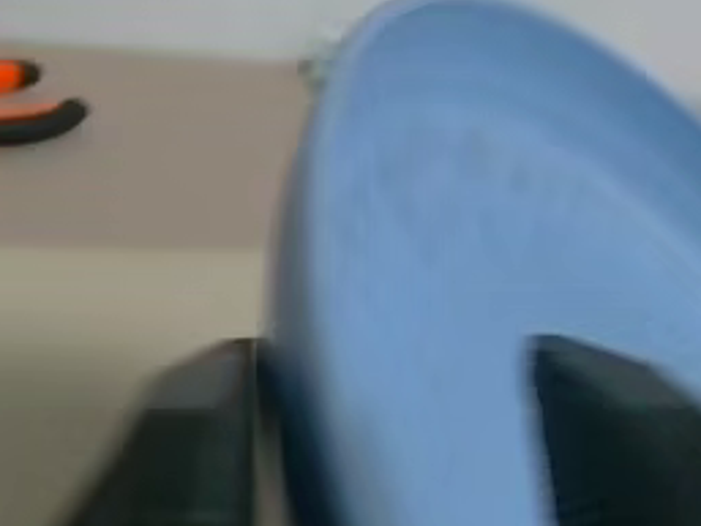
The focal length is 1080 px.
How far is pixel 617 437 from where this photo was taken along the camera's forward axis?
0.080m

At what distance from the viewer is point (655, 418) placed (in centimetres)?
8.2

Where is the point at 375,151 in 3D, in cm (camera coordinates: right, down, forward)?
(0.3, -1.6, 15.4)

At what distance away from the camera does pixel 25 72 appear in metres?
0.534

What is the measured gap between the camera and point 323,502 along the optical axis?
0.289 feet

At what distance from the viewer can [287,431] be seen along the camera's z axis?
0.093 meters

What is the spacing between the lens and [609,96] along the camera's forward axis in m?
0.215

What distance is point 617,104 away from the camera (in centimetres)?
21.7

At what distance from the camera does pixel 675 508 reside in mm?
74

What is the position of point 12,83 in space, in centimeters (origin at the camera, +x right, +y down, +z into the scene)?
(-16.8, -8.9, 52.7)

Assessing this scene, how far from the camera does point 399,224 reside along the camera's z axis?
15.6 centimetres

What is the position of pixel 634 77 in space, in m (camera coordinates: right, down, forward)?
(0.056, -0.037, 0.218)
